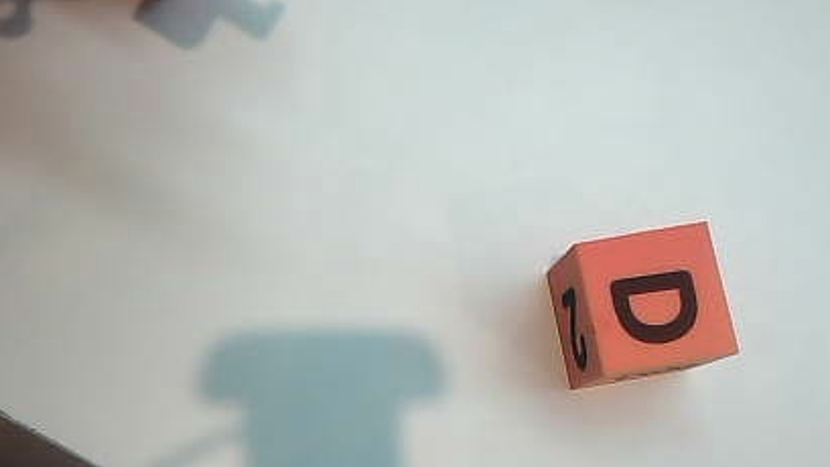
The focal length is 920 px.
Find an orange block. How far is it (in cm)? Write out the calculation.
Pixel: (638, 301)
Edges: (558, 320), (723, 287)
Span in pixels = sqrt((723 - 558)^2 + (320 - 287)^2) = 168 px
Real span: about 6.4 cm
Distance from the camera = focal length * real span / span in pixels = 920 * 6.4 / 168 = 35.0 cm
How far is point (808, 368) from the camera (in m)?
0.389
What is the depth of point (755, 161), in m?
0.404
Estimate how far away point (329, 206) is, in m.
0.382
